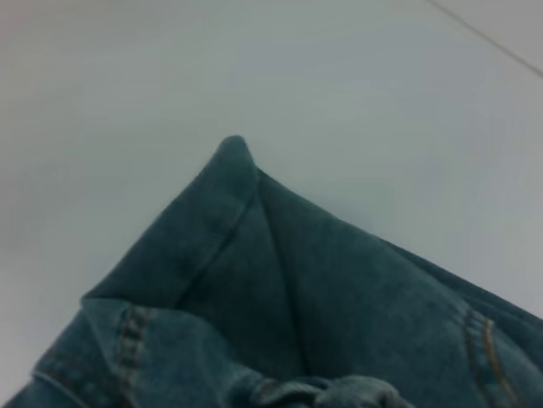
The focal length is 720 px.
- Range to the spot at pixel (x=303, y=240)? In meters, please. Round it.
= 0.30
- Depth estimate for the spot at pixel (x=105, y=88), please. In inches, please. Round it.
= 17
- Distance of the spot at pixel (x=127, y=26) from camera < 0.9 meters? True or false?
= True
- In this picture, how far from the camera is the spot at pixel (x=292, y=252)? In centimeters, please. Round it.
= 30
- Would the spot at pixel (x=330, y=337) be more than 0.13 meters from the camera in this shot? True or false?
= True
